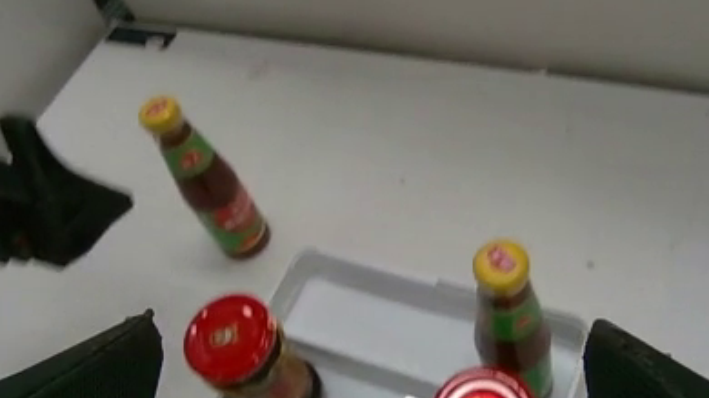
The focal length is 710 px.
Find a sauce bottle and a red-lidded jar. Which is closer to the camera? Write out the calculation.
Sauce bottle: at (208, 180), depth ≈ 61.5 cm
Red-lidded jar: at (237, 348), depth ≈ 48.3 cm
Depths: 48.3 < 61.5
Closer to the camera: red-lidded jar
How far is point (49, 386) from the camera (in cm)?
10.5
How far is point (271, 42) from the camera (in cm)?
88.1
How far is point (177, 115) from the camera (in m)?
0.569
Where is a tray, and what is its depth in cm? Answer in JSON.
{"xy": [386, 335], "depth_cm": 61.9}
